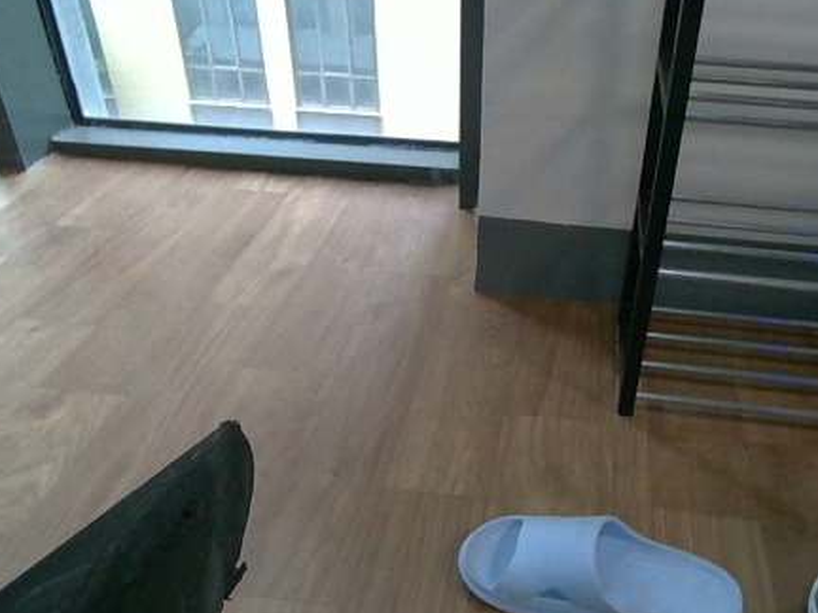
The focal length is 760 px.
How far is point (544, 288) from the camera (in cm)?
97.2
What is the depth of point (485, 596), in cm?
59.2
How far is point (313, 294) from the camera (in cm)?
98.4
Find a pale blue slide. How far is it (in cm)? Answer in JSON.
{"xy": [567, 572], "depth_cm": 57.9}
